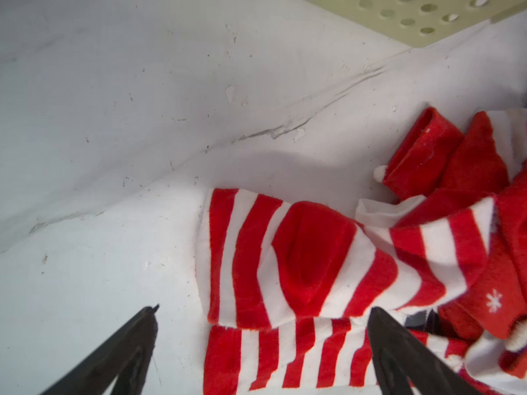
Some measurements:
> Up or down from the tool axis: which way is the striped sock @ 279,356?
down
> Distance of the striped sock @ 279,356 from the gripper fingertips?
106 millimeters
